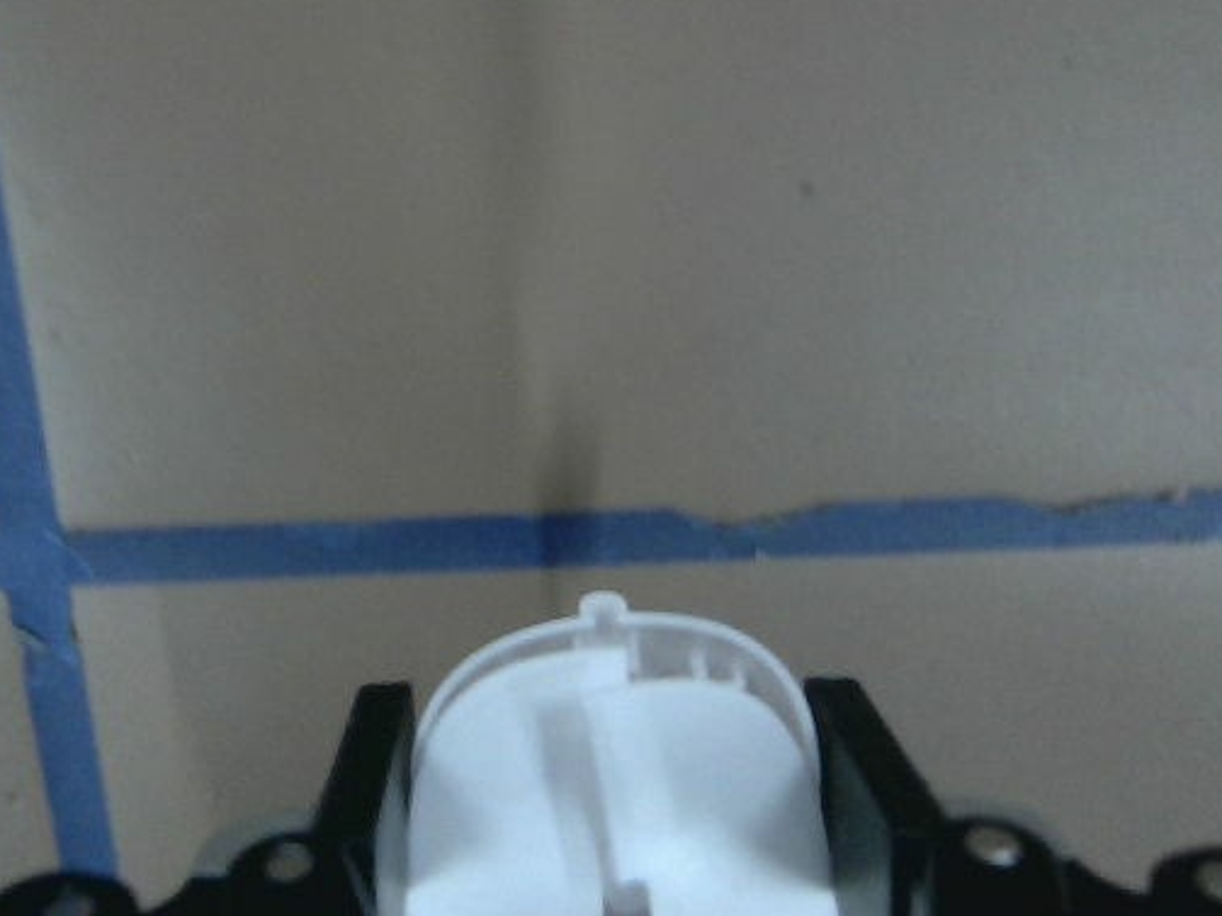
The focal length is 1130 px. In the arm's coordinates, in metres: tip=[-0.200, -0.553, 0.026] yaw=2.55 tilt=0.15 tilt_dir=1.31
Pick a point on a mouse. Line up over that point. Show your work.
Mouse: at (603, 773)
Spot straight below the gripper: (605, 739)
Error right in the image ≈ -0.003 m
Error up in the image ≈ 0.009 m, after correcting for the viewing angle (in raw pixels, the point is below the landing spot)
Image right, in the arm's axes = (cos(yaw), sin(yaw)) = (cos(2.55), sin(2.55)) = (-0.830, 0.558)
Image up, in the arm's axes = (-sin(yaw), cos(yaw)) = (-0.558, -0.830)
Move = error right · image right + error up · image up = -0.003 · (-0.830, 0.558) + 0.009 · (-0.558, -0.830) = (-0.003, -0.009) m
New position = tip + move = (-0.200, -0.553) + (-0.003, -0.009) = (-0.203, -0.562) m
Length of the move = √((-0.003)² + (-0.009)²) = 0.009 m
Lined up to begin with (within 0.02 m)? 0.009 < 0.02, so yes
